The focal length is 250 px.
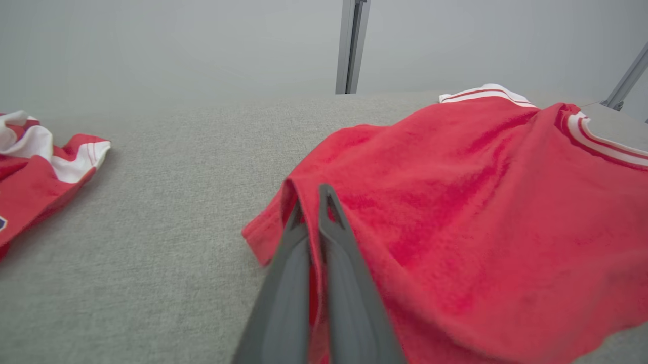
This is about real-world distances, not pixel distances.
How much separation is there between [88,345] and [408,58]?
771 mm

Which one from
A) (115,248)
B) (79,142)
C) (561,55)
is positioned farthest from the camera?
(561,55)

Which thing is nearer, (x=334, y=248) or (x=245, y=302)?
(x=334, y=248)

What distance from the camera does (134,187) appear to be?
0.198 m

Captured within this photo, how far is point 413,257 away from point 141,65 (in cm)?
69.1

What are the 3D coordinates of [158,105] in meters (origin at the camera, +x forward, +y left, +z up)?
(0.612, 0.414, 0.177)

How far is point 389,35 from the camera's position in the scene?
62.2 centimetres

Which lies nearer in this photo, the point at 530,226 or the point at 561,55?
the point at 530,226

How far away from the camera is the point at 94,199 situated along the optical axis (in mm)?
186

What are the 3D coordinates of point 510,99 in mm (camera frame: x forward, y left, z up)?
(305, -237, 96)

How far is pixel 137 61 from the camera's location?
54.4cm

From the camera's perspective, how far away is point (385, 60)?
0.662 meters

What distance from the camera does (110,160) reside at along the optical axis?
22.6cm

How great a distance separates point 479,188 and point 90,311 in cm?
26.7

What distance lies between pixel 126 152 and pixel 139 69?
0.453 m

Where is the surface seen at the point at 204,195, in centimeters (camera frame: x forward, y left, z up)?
(19.3, 9.3, -1.6)

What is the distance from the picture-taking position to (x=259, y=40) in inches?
22.36

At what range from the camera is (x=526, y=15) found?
2.123ft

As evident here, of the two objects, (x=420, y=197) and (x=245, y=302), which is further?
(x=420, y=197)

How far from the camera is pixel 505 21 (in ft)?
2.127

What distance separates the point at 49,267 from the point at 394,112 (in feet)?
1.138

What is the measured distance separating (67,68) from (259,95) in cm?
42.7

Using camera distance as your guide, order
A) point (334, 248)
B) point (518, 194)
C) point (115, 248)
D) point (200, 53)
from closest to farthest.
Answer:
1. point (334, 248)
2. point (115, 248)
3. point (518, 194)
4. point (200, 53)
